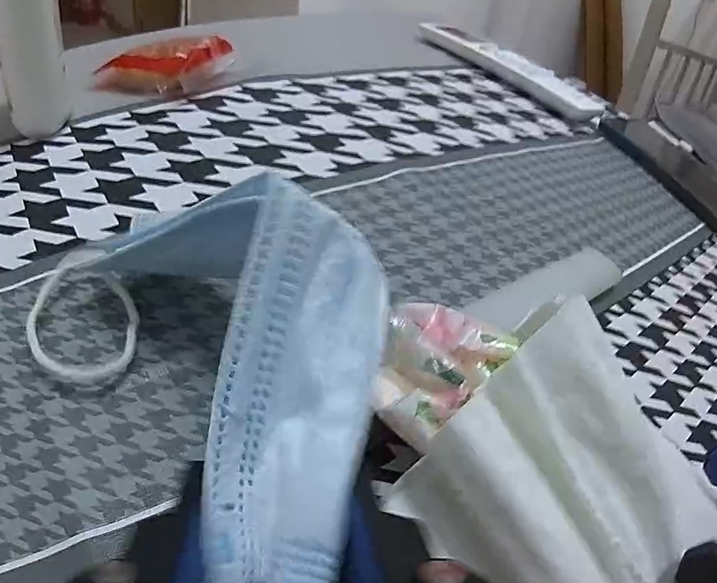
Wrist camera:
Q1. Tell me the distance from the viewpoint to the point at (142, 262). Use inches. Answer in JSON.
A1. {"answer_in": 5.9}

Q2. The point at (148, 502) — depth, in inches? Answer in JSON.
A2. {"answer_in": 4.6}

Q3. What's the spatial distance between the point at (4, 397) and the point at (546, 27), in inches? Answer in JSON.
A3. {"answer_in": 86.2}

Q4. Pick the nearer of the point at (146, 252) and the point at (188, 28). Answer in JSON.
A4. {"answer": "point at (146, 252)"}

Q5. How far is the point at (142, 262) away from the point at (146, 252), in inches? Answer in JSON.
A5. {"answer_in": 0.3}

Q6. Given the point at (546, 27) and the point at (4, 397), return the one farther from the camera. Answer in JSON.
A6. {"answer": "point at (546, 27)"}

